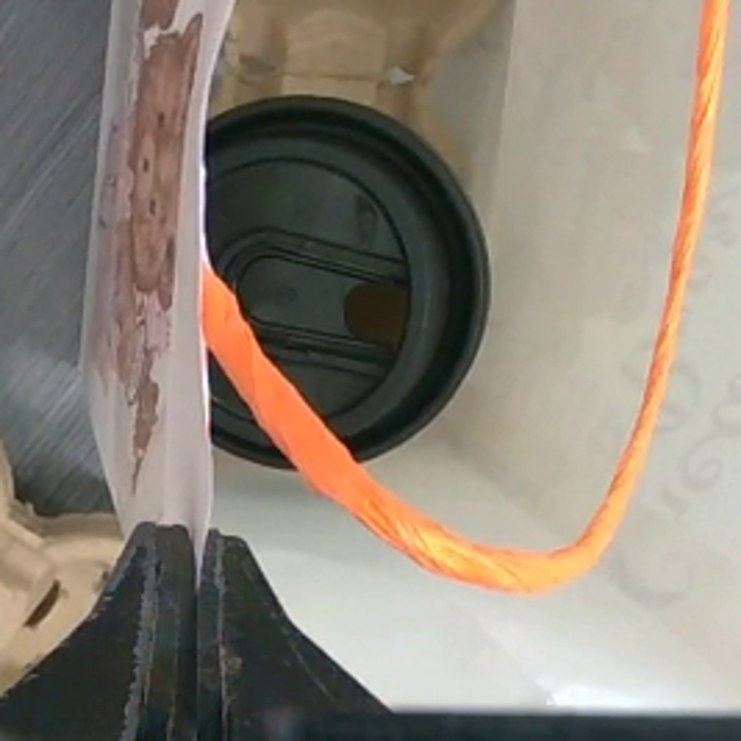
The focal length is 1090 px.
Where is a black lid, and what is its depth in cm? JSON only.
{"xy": [345, 240], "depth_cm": 24.6}
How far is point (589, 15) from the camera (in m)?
0.25
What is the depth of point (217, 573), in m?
0.12
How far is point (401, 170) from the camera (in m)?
0.24
